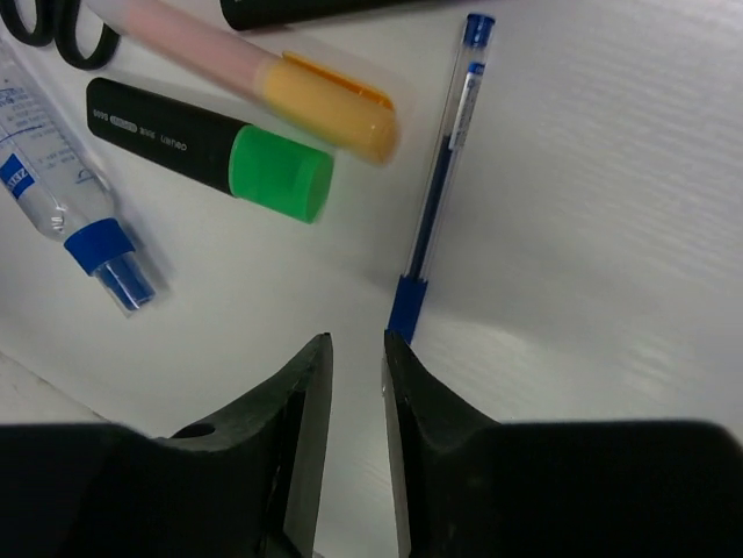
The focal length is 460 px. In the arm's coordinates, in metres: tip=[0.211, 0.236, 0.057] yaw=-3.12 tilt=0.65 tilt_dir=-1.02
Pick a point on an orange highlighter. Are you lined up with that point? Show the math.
Orange highlighter: at (337, 107)
Going straight down, the gripper lands at: (387, 310)
Gap right in the picture ~ -0.008 m
Gap up in the picture ~ 0.071 m
Picture right, in the arm's axes = (cos(yaw), sin(yaw)) = (cos(-3.12), sin(-3.12)) = (-1.000, -0.022)
Picture up, in the arm's axes = (-sin(yaw), cos(yaw)) = (0.022, -1.000)
Move = gap right * picture right + gap up * picture up = -0.008 * (-1.000, -0.022) + 0.071 * (0.022, -1.000) = (0.010, -0.071) m
New position = tip + move = (0.211, 0.236) + (0.010, -0.071) = (0.221, 0.165) m
Distance to move = sqrt(0.010**2 + (-0.071)**2) = 0.072 m
Lined up (within 0.02 m)? 0.072 >= 0.02, so no
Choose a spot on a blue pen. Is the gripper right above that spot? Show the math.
Blue pen: at (473, 51)
Going straight down, the gripper lands at: (387, 310)
Gap right in the picture ~ 0.029 m
Gap up in the picture ~ 0.086 m
Picture right, in the arm's axes = (cos(yaw), sin(yaw)) = (cos(-3.12), sin(-3.12)) = (-1.000, -0.022)
Picture up, in the arm's axes = (-sin(yaw), cos(yaw)) = (0.022, -1.000)
Move = gap right * picture right + gap up * picture up = 0.029 * (-1.000, -0.022) + 0.086 * (0.022, -1.000) = (-0.027, -0.087) m
New position = tip + move = (0.211, 0.236) + (-0.027, -0.087) = (0.184, 0.149) m
Distance to move = sqrt((-0.027)**2 + (-0.087)**2) = 0.091 m
Lined up (within 0.02 m)? 0.091 >= 0.02, so no
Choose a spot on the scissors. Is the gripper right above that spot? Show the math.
Scissors: at (55, 26)
Going straight down, the gripper lands at: (387, 310)
Gap right in the picture ~ -0.135 m
Gap up in the picture ~ 0.106 m
Picture right, in the arm's axes = (cos(yaw), sin(yaw)) = (cos(-3.12), sin(-3.12)) = (-1.000, -0.022)
Picture up, in the arm's axes = (-sin(yaw), cos(yaw)) = (0.022, -1.000)
Move = gap right * picture right + gap up * picture up = -0.135 * (-1.000, -0.022) + 0.106 * (0.022, -1.000) = (0.137, -0.103) m
New position = tip + move = (0.211, 0.236) + (0.137, -0.103) = (0.348, 0.133) m
Distance to move = sqrt(0.137**2 + (-0.103)**2) = 0.171 m
Lined up (within 0.02 m)? 0.171 >= 0.02, so no
